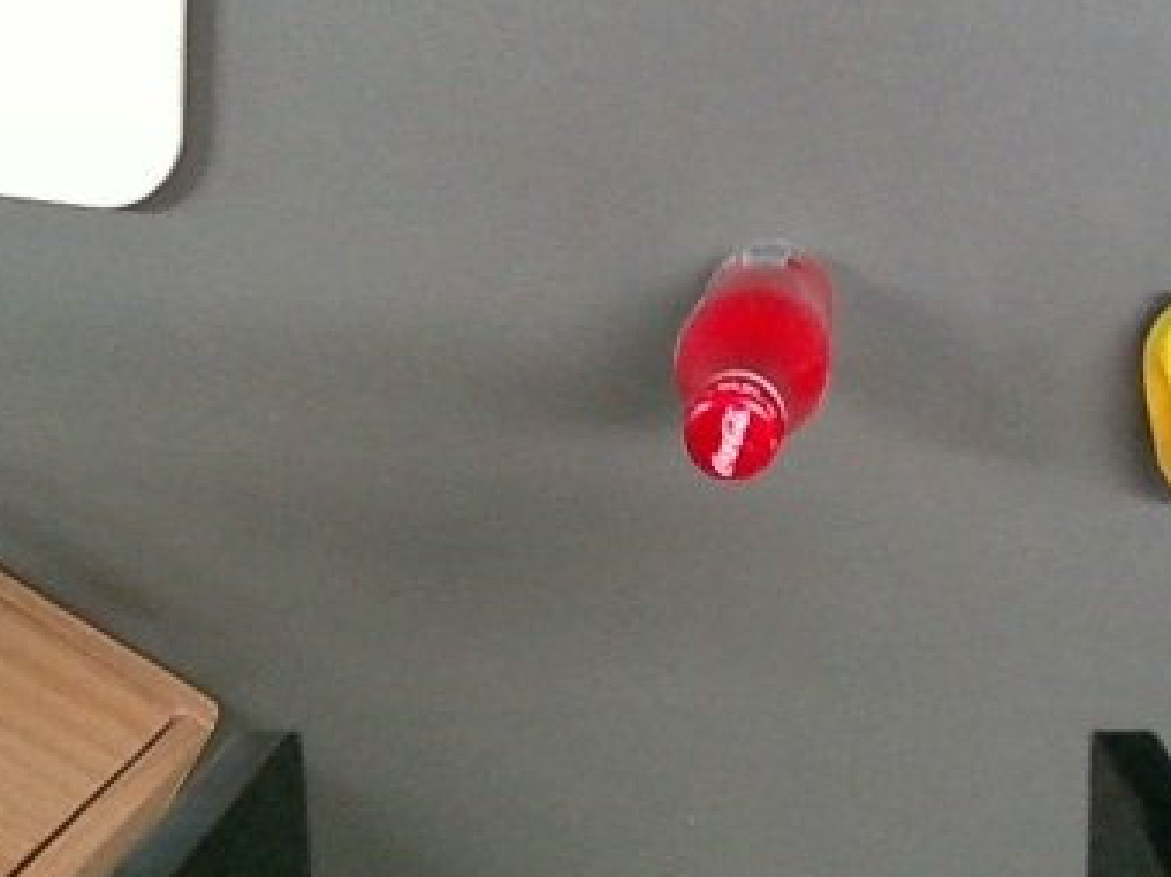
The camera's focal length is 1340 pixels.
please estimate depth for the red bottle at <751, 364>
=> Somewhere near 39.7 cm.
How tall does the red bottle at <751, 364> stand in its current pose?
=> Its top is 18.4 cm up.
